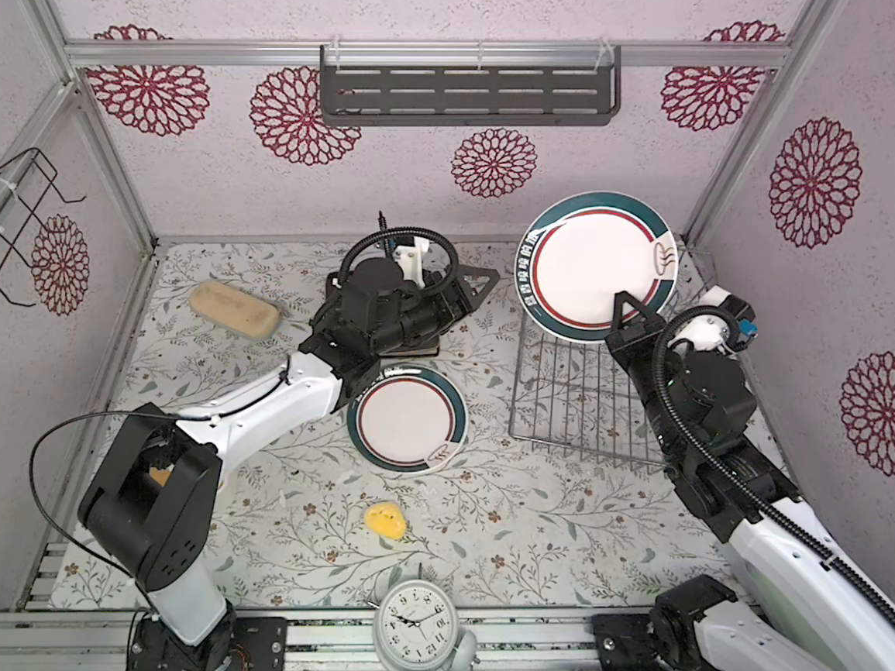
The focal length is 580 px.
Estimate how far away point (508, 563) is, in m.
0.828
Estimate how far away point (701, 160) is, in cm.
113.1
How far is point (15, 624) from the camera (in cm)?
78.6
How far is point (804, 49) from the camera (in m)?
0.926
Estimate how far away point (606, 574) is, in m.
0.824
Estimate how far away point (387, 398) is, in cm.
99.4
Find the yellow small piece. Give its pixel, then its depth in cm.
(386, 520), 84.1 cm
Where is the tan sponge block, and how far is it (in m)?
(220, 304), 1.076 m
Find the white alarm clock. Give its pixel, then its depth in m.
(417, 634), 0.734 m
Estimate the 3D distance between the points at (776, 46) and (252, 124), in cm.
90.2
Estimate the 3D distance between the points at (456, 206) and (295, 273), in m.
0.366
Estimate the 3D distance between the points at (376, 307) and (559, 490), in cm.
47.8
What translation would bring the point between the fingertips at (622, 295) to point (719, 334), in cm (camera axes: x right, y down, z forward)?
6.7, 4.2, -9.9
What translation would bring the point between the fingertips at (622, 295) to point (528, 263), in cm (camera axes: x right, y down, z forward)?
-10.8, -4.4, 5.2
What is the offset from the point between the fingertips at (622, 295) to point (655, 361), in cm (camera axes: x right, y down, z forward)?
-3.6, 6.3, -17.4
